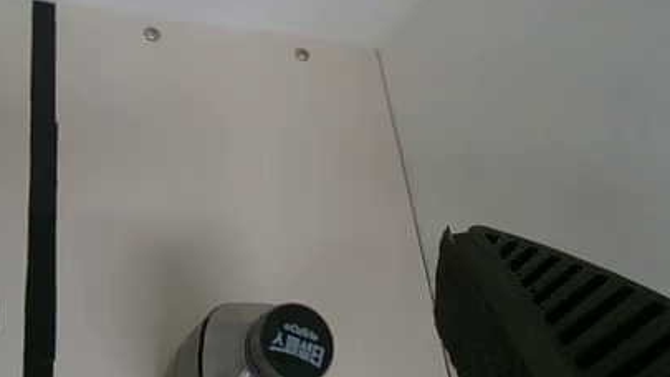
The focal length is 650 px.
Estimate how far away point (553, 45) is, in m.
0.446
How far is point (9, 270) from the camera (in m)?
0.435
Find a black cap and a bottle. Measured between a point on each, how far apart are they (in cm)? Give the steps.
Black cap: pixel (290, 339), depth ≈ 30.5 cm
Bottle: pixel (244, 376), depth ≈ 31.6 cm
Gap across the image ≈ 3.0 cm
Depth gap = 31.6 - 30.5 = 1.1 cm
Total distance = sqrt(gap across the image^2 + depth gap^2) = sqrt(3.0^2 + 1.1^2) = 3.2 cm
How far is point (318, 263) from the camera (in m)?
0.521
